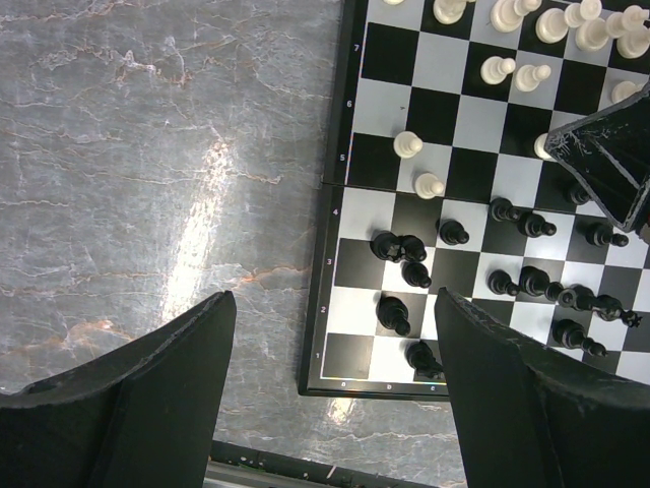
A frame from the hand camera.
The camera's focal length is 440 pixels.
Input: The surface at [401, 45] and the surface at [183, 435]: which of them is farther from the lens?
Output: surface at [401, 45]
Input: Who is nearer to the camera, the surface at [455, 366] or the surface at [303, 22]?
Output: surface at [455, 366]
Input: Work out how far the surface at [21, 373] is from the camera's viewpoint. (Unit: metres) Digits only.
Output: 0.287
